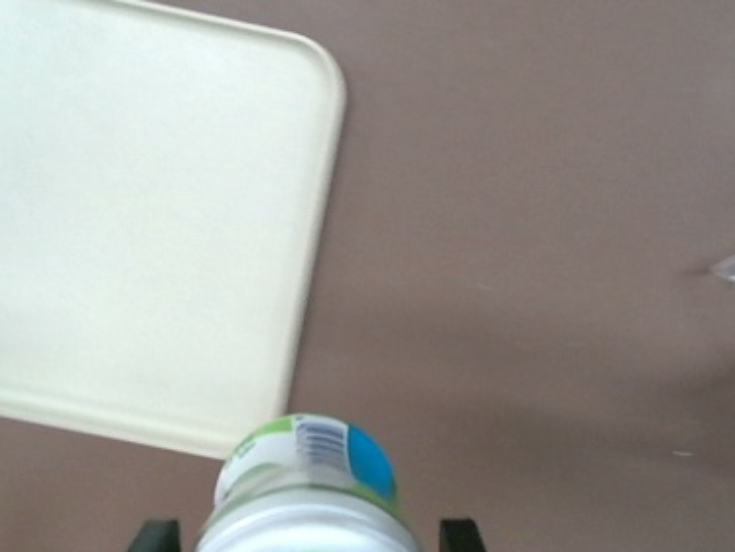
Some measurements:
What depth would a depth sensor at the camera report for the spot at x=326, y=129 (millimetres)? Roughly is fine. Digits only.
455
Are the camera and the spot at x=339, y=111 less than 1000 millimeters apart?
yes
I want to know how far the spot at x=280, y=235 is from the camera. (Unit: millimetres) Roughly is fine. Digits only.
467
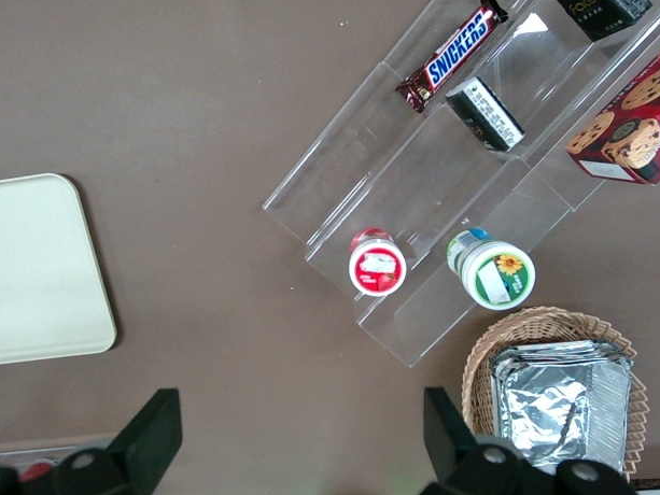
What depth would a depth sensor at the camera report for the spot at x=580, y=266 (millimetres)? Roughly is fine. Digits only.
563
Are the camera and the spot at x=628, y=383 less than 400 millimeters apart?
no
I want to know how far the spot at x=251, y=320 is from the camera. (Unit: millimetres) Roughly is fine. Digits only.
600
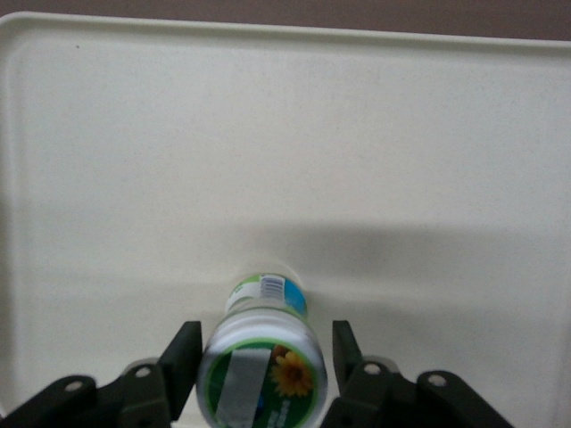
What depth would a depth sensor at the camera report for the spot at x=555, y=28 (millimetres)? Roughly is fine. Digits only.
196
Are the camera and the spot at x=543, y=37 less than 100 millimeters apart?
no
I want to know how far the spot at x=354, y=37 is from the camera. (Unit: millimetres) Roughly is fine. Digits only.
198
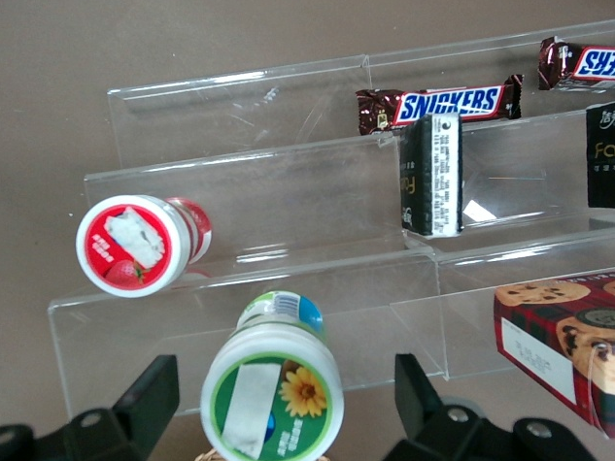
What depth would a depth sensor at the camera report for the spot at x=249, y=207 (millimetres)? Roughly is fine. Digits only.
363
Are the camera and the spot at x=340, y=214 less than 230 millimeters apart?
no
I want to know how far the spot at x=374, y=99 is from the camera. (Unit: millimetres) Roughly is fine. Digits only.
321
